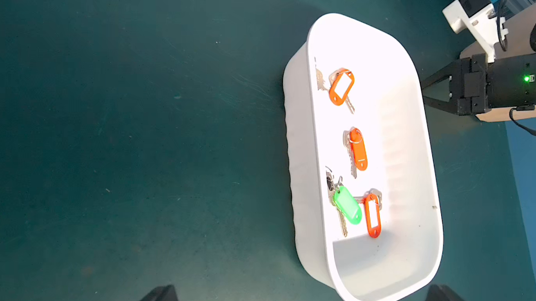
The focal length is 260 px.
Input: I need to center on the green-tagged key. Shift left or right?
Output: right
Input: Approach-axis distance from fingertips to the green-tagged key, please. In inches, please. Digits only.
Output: 6.2
